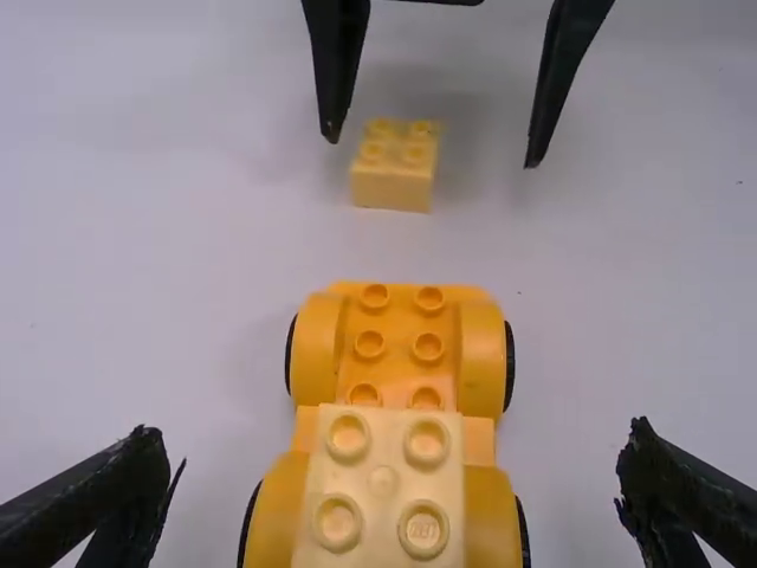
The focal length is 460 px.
Measuring distance in pixels from the image's bottom edge, which of the pale yellow block seen at (385,499) or the loose-standing yellow block seen at (393,170) is closer? the pale yellow block
Does reaching the pale yellow block seen at (385,499) with the camera take a longer move than reaching the loose-standing yellow block seen at (393,170)? no
Reading the image from its top edge downward, does the pale yellow block seen at (385,499) come after the loose-standing yellow block seen at (393,170)? yes
